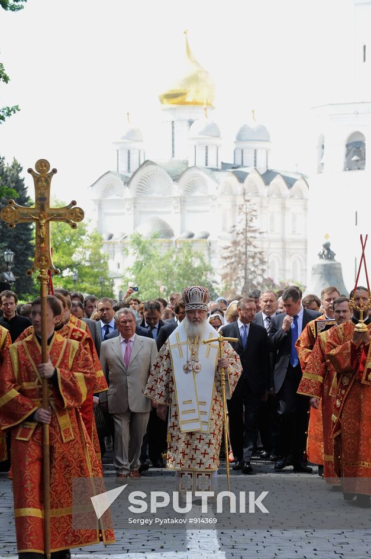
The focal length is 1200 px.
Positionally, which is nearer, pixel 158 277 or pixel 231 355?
pixel 231 355

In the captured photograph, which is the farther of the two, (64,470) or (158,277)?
(158,277)

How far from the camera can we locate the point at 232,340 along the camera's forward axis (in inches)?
359

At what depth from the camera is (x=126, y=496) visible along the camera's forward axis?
10.0m

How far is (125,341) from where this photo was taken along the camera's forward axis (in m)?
11.2

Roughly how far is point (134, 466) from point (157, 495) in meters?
1.24

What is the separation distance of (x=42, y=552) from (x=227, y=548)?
130 centimetres

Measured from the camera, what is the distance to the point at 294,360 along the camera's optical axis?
11.9 meters

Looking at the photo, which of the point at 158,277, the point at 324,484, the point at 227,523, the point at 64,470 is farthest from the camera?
the point at 158,277

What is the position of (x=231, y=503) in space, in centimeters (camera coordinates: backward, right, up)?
(-949, 36, -177)

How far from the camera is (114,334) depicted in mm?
11901

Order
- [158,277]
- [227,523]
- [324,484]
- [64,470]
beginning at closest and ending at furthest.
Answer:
[64,470] < [227,523] < [324,484] < [158,277]

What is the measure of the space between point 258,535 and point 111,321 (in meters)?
4.98

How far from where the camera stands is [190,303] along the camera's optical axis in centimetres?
945

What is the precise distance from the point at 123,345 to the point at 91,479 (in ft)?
12.5

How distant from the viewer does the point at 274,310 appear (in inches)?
523

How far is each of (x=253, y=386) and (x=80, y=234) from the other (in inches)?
2272

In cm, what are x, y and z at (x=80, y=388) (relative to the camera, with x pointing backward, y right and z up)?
(-747, -65, -67)

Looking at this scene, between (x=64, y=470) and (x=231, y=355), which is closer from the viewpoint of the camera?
(x=64, y=470)

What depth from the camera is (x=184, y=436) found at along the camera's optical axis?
9.25 m

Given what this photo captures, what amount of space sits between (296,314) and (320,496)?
8.19 ft

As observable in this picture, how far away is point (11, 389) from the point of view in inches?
292

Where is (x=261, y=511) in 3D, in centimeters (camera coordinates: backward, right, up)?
(-928, 59, -179)
